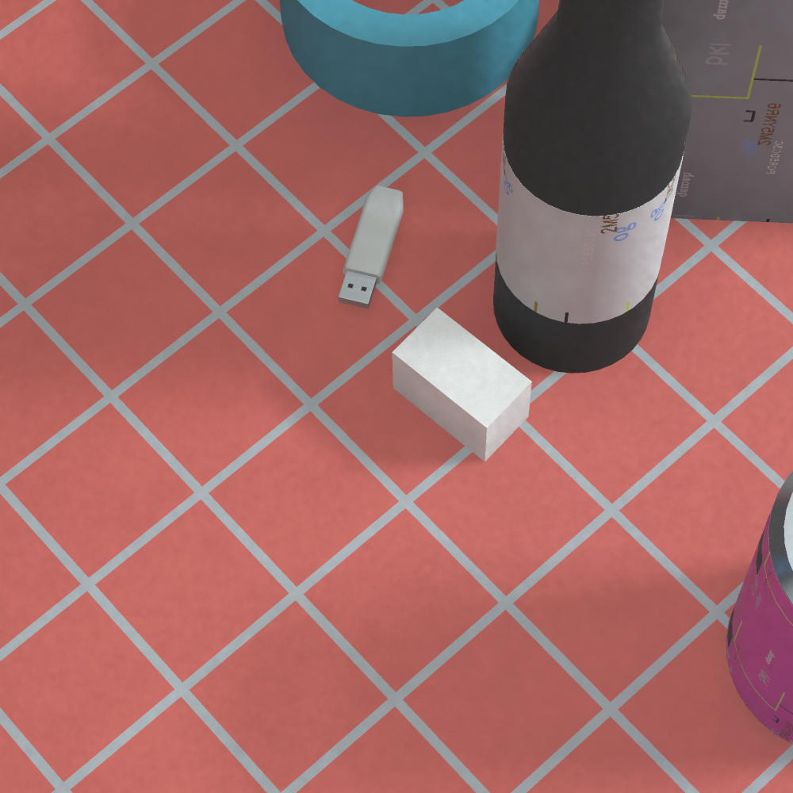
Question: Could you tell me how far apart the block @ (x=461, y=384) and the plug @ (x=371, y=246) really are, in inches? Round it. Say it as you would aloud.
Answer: Three inches

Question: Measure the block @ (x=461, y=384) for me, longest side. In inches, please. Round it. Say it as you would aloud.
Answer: Two inches

